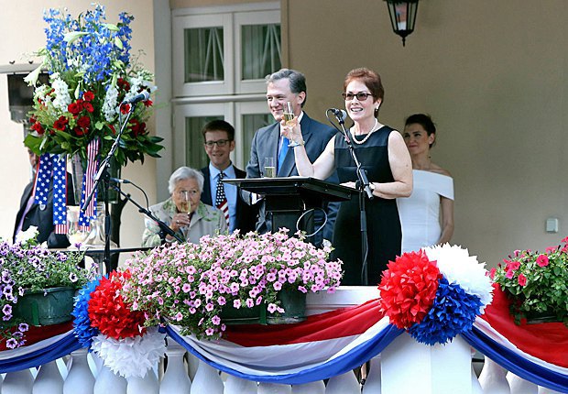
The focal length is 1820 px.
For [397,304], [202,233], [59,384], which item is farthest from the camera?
[202,233]

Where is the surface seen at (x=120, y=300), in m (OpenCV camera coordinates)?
(-0.58, 0.37, 6.48)

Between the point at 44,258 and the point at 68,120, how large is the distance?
3.47 meters

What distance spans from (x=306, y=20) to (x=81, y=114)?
4172 millimetres

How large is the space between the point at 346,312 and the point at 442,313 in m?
0.61

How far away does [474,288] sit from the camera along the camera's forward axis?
5.82 meters

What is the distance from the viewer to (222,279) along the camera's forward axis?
240 inches

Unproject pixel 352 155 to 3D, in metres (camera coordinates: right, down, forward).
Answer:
(0.30, -0.18, 8.00)

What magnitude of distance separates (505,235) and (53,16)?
4.26m

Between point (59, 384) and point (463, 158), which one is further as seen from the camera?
point (463, 158)

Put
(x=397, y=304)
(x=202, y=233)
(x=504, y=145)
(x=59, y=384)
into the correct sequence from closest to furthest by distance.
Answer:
(x=397, y=304) → (x=59, y=384) → (x=202, y=233) → (x=504, y=145)

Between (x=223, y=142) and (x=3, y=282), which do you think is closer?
(x=3, y=282)

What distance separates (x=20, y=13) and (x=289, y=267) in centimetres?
886

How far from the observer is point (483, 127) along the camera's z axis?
13.6 m

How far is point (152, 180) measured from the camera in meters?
14.0

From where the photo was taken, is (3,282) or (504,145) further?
(504,145)

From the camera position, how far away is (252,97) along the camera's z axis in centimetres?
1458

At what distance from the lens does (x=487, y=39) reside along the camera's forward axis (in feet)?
44.0

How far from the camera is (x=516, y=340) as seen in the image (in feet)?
20.6

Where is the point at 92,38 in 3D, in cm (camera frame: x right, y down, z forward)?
(-112, -92, 1059)

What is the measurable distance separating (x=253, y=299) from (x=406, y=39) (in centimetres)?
793

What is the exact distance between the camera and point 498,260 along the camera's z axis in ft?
44.2

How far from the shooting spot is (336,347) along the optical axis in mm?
6313
